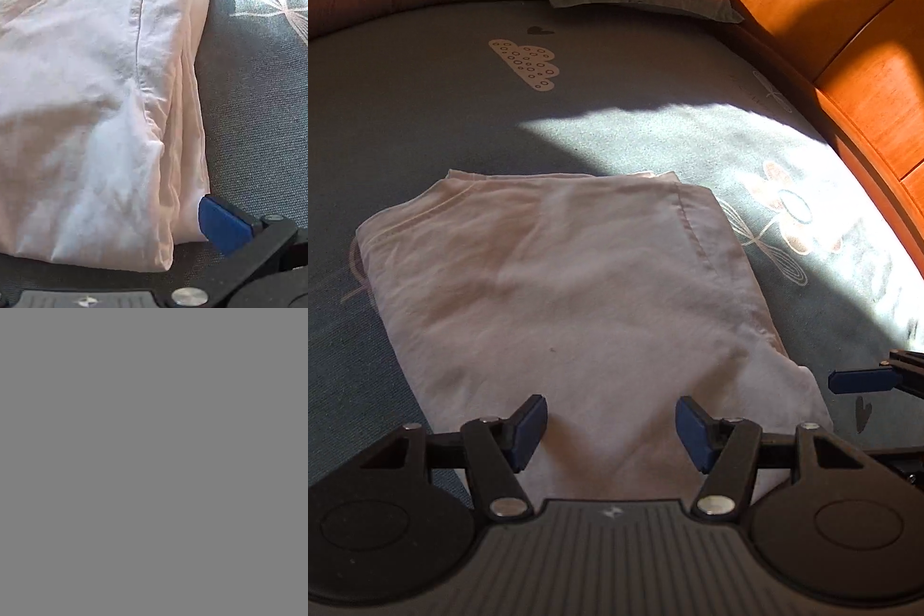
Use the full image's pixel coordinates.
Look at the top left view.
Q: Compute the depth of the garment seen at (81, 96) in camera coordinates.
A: Approx. 22.0 cm.
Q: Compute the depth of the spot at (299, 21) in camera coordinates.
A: Approx. 22.0 cm.
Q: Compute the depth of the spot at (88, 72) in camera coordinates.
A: Approx. 22.7 cm.
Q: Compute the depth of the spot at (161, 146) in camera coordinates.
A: Approx. 18.3 cm.
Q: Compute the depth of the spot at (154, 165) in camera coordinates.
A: Approx. 17.9 cm.
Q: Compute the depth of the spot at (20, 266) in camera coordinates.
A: Approx. 21.7 cm.
